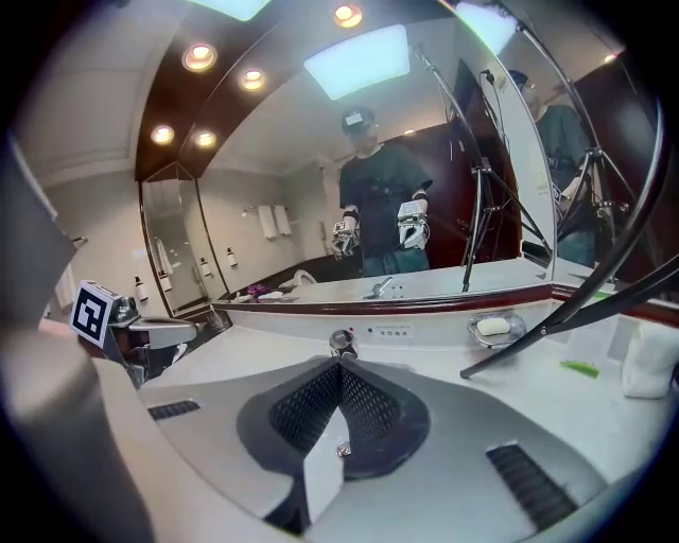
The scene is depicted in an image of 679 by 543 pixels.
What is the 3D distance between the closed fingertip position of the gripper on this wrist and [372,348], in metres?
0.325

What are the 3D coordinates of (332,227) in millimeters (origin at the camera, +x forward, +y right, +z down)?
(1880, -98, -559)

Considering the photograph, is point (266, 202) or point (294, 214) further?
point (294, 214)

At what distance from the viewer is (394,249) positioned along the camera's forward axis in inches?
33.24

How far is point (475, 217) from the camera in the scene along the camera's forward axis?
1.209 feet

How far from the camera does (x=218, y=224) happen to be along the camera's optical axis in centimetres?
120.2

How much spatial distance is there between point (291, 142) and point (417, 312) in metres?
2.027

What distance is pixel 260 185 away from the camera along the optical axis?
5.264 ft

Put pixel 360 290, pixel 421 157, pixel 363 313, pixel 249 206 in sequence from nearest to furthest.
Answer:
pixel 363 313 < pixel 360 290 < pixel 421 157 < pixel 249 206

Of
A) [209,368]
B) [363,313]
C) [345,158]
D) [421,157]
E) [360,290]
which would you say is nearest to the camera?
[363,313]

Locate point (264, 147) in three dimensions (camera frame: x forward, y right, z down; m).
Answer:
(1.365, -0.816, -1.355)

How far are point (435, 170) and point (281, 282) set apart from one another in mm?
1845

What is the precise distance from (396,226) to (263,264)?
4.482ft

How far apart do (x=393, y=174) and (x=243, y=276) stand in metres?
1.461

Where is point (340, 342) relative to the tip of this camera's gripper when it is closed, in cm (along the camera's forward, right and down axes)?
(18.9, 0.6, 7.8)

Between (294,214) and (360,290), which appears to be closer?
(360,290)

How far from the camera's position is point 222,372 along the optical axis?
1.310 ft

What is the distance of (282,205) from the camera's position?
1.846m

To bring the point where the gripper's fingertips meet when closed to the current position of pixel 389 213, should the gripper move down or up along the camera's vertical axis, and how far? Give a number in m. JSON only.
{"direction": "up", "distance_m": 0.365}

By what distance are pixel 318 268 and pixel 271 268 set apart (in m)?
0.647

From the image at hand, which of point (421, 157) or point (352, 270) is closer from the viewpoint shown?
point (421, 157)

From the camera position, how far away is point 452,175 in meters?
1.035

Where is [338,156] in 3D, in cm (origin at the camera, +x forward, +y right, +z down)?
(170.8, -2.2, -144.2)

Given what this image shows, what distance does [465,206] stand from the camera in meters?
1.032

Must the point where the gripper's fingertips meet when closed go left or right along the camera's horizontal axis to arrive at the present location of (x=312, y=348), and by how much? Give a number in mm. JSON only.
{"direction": "left", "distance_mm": 78}

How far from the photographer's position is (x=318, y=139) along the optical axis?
1518 mm

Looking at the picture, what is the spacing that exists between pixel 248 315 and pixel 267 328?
126 millimetres
